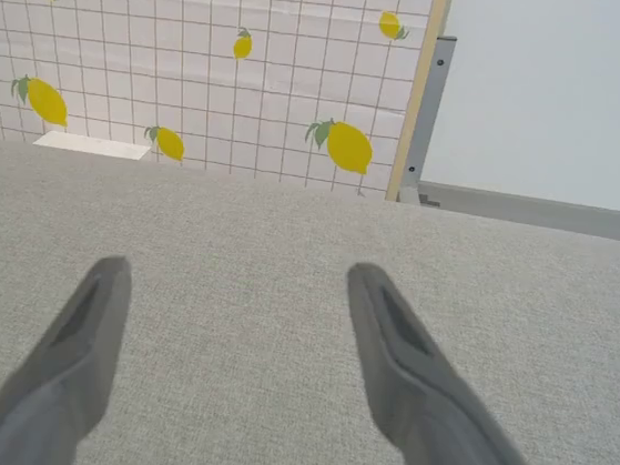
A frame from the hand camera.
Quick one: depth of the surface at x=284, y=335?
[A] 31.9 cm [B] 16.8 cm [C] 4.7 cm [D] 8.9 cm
[A]
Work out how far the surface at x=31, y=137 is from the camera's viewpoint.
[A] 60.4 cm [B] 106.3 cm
[B]
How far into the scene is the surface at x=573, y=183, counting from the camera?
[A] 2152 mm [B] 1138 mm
[B]
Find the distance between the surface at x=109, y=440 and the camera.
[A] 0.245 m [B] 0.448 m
[A]
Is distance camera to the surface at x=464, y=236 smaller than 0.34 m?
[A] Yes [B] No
[B]
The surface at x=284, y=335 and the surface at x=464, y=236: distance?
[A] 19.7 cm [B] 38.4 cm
[A]
